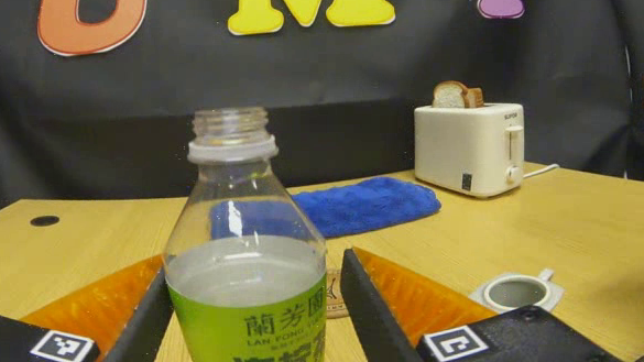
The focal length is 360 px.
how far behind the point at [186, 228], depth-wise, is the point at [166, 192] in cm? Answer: Around 48.9 centimeters
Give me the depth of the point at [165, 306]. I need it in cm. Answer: Around 12.4 centimeters
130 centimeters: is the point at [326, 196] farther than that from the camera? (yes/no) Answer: No
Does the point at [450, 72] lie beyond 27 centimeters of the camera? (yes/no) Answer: Yes
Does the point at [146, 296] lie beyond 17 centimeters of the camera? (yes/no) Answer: No
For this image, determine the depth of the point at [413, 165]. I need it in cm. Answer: Around 71.2 centimeters
